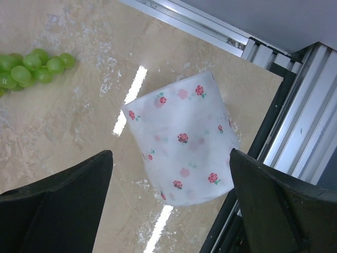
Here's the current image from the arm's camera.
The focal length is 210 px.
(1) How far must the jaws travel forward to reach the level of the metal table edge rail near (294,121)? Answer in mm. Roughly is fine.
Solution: 117 mm along the approach axis.
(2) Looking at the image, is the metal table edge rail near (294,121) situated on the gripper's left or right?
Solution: Right, that's it.
